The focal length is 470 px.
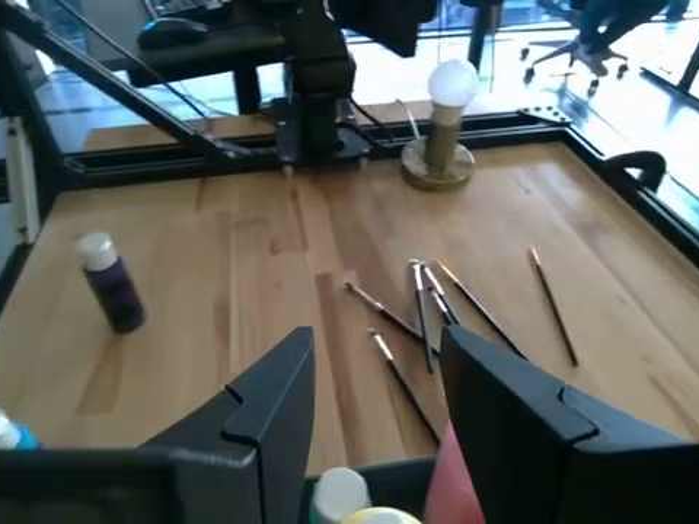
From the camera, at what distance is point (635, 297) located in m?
0.474

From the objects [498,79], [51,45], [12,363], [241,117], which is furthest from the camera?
[498,79]

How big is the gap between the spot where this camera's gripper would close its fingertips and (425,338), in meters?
0.331

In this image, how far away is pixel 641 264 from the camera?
510mm

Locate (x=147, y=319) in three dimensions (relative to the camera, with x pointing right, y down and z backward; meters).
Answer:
(-0.197, 0.056, -0.456)

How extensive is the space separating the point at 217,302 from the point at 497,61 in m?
3.272

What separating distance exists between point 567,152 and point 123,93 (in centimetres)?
60.3

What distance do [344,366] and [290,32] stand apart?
0.404 metres

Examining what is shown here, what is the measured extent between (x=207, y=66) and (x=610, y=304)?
0.762 meters

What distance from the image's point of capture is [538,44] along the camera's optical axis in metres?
3.288

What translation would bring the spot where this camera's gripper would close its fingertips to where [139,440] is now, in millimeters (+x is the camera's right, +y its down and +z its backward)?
(-173, 121, -254)

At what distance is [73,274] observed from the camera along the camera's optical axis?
0.503 meters

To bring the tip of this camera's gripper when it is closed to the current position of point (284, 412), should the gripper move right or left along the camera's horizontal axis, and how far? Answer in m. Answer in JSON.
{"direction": "left", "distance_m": 0.018}

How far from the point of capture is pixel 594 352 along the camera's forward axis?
424mm

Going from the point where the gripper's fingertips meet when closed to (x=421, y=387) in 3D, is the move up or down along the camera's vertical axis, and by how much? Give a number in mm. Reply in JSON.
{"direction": "down", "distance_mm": 87}

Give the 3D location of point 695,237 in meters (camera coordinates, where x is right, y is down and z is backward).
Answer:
(0.376, -0.026, -0.514)

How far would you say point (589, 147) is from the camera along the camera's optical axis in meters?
0.667

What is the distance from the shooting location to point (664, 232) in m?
0.542

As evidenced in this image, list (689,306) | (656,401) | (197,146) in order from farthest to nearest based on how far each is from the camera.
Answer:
(197,146) > (689,306) > (656,401)

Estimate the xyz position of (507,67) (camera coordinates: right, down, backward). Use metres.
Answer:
(1.052, -1.295, -3.142)

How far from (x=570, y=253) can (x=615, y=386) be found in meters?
0.170

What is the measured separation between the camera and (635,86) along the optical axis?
293.6cm

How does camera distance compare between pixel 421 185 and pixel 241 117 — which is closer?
pixel 421 185

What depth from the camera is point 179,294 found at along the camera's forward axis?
48.1 cm

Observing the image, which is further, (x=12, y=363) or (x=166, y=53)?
(x=166, y=53)

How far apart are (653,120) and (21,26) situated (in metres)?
2.982
